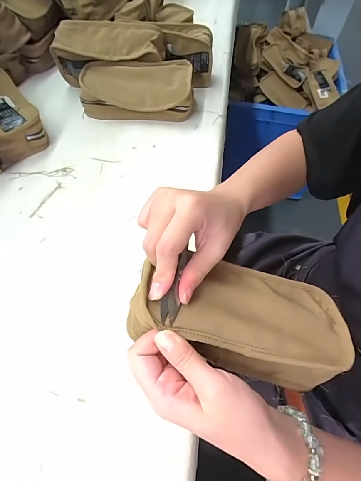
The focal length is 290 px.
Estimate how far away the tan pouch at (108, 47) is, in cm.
50.2
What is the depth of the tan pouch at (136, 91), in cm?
48.8
